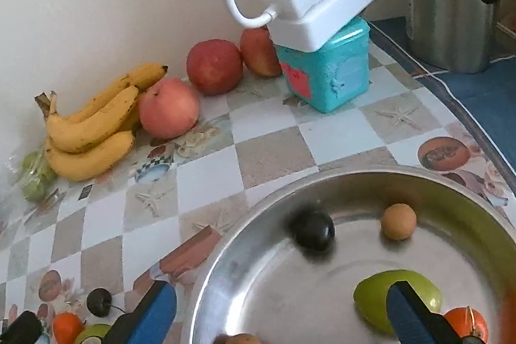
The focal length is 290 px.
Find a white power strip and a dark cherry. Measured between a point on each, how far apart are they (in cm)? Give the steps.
White power strip: pixel (319, 4), depth: about 18.7 cm
Dark cherry: pixel (312, 231), depth: about 19.6 cm
Difference across the image: about 17.6 cm
Depth difference = 19.6 - 18.7 = 0.9 cm
Total distance = sqrt(difference across the image^2 + depth difference^2) = sqrt(17.6^2 + 0.9^2) = 17.6 cm
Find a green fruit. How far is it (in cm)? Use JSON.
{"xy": [375, 297], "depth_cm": 15.6}
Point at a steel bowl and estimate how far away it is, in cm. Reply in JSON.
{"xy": [512, 249], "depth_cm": 14.2}
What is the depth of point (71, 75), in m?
0.338
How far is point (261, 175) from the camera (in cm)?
25.8
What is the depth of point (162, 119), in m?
0.290
